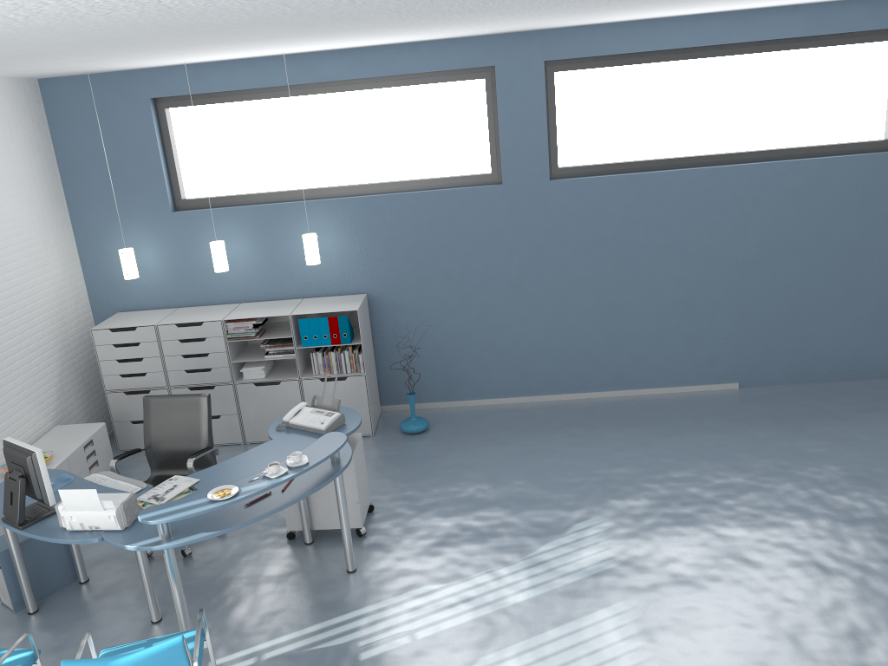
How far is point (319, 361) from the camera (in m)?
6.608
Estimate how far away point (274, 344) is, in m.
6.575
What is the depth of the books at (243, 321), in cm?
655.6
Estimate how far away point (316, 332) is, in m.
6.487
